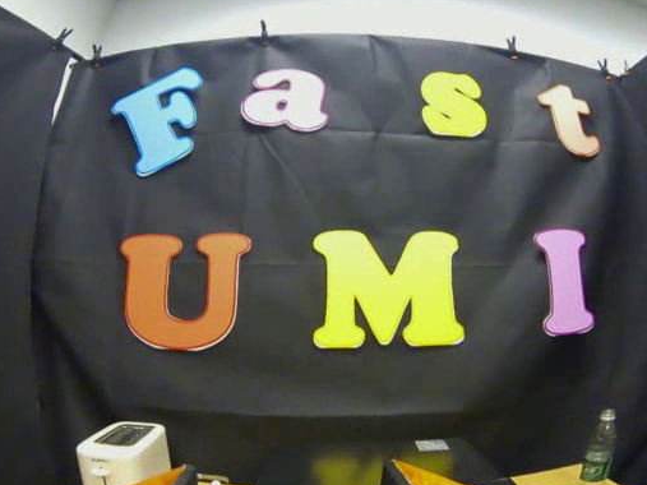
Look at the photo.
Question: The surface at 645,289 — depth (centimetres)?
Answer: Roughly 82.2 centimetres from the viewpoint.

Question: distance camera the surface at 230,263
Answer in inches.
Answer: That's 35.9 inches.

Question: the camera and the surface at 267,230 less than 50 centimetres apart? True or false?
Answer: false

